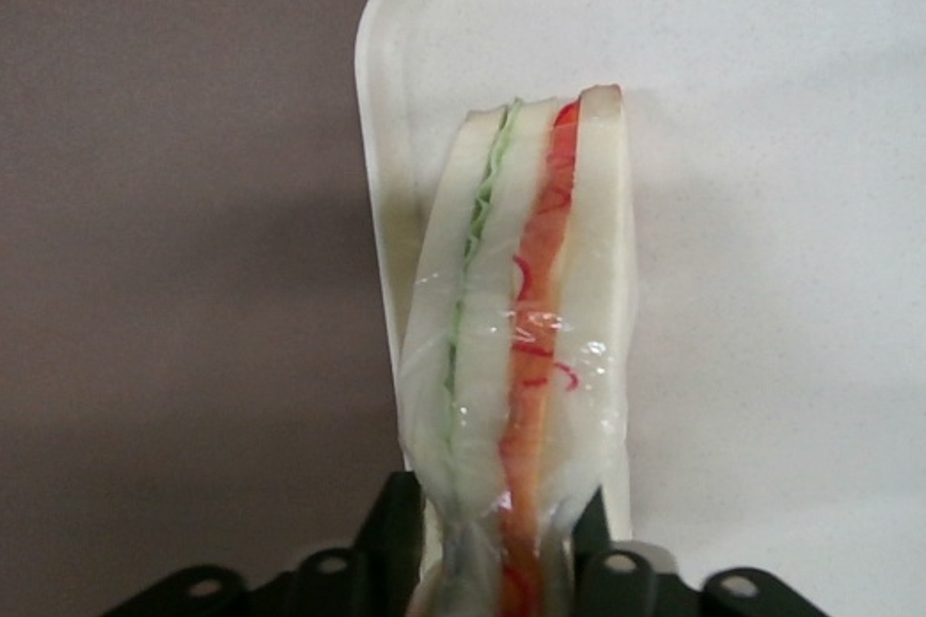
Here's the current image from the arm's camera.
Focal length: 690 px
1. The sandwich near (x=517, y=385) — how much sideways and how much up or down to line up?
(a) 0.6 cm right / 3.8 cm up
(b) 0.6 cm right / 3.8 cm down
(a) 0.6 cm right / 3.8 cm up
